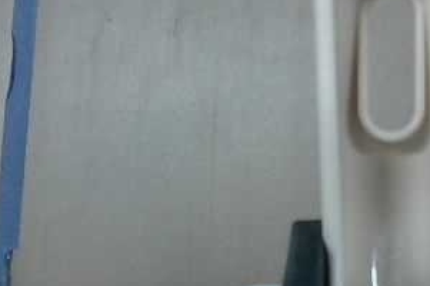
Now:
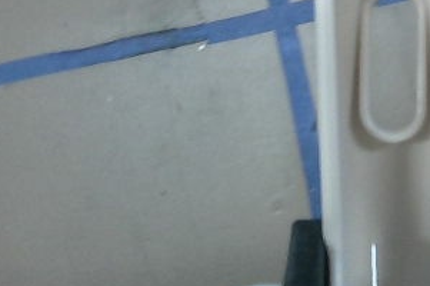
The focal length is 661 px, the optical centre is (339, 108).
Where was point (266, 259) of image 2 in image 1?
out of view
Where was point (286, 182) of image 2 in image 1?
out of view
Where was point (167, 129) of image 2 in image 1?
out of view
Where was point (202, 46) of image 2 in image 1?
out of view
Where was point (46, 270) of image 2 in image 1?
out of view
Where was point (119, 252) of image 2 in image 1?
out of view
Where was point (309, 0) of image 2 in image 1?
out of view
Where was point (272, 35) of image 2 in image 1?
out of view
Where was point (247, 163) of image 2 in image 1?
out of view
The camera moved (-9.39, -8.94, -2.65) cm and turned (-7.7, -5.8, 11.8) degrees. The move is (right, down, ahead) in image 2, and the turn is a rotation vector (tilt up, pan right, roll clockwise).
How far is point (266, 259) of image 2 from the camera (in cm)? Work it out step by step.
Same point in image 1: out of view, so can't triangulate
Depth ≈ 28.9 cm
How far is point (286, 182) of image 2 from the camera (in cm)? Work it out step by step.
Same point in image 1: out of view, so can't triangulate
Depth ≈ 28.5 cm
